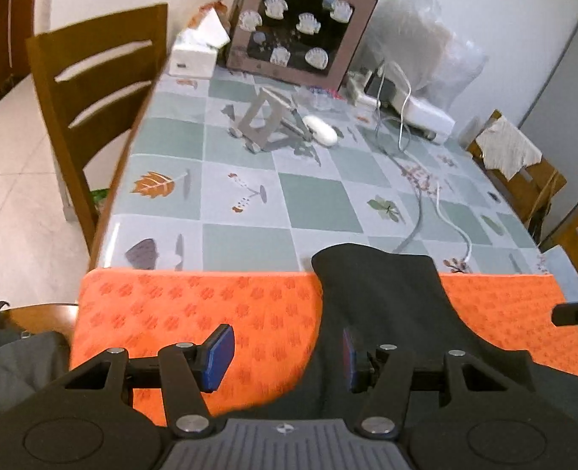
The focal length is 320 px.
> which is nearer, the point at 389,280 or the point at 120,406
(1) the point at 120,406
(2) the point at 389,280
1
> Need the camera-distance difference: the point at 517,126 minus the point at 441,288.
(1) 0.832 meters
(2) 0.540 meters
(3) 1.970 meters
(4) 1.280 meters
1
> Between the point at 489,260 and the point at 362,52, which is further from where the shot was taken?
(1) the point at 362,52
(2) the point at 489,260
1
> The point at 517,126 from the point at 362,165, distance?
(1) 0.630 meters
(2) 1.267 meters
2
> does the point at 362,165 sit further than 0.21 meters away from the lens
(1) Yes
(2) No
1
